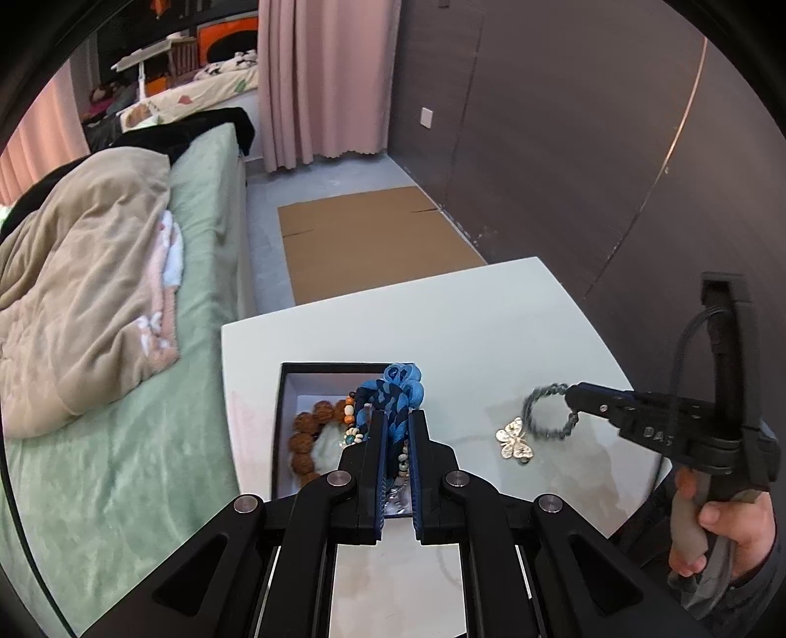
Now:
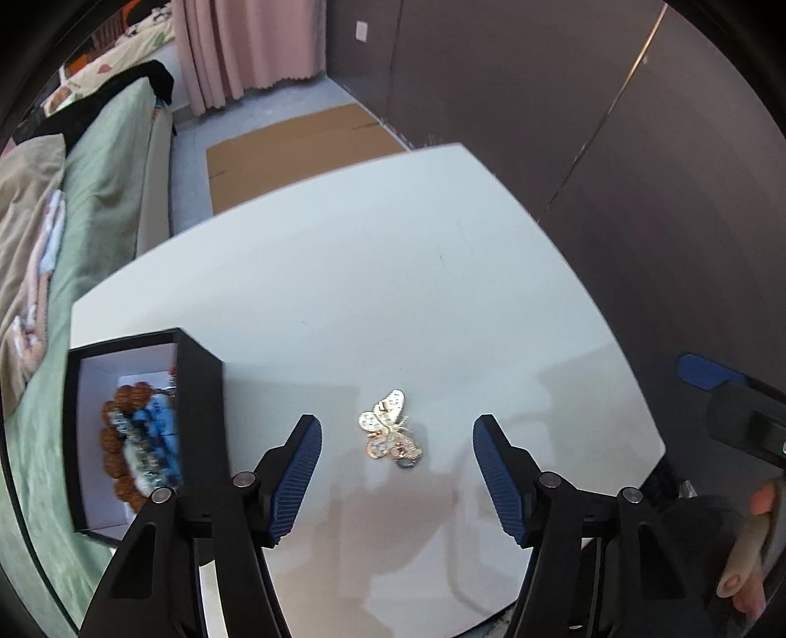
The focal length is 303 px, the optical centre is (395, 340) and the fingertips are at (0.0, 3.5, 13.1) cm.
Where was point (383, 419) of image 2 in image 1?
[511, 434]
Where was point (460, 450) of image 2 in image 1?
[557, 455]
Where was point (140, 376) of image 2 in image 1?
[319, 398]
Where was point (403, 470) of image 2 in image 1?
[522, 464]
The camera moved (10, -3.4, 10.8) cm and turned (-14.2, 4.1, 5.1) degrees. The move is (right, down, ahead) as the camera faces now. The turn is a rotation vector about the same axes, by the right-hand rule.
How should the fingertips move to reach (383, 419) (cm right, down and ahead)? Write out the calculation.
Match in image 1: (511, 434)
Lens distortion: too large to triangulate
Depth by eye ≈ 17.1 cm
Right of the camera = (x − centre x) × depth ÷ focal length = (383 − 395) × 17.1 ÷ 303 = -0.7 cm
Down from the camera = (y − centre y) × depth ÷ focal length = (419 − 340) × 17.1 ÷ 303 = 4.5 cm
From the fingertips = (right, down, depth) − fingertips = (-0.7, 4.5, 17.1) − (0.0, 3.5, 13.1) = (-0.7, 1.0, 4.0) cm
Between the fingers? no
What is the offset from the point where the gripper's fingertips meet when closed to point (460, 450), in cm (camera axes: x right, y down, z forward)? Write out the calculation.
Match in image 1: (557, 455)
Lens distortion: too large to triangulate
Depth by eye ≈ 16.8 cm
Right of the camera ≈ 3.9 cm
Down from the camera ≈ 6.5 cm
From the fingertips = (right, down, depth) − fingertips = (3.9, 6.5, 16.8) − (0.0, 3.5, 13.1) = (3.9, 3.0, 3.7) cm
Between the fingers? no
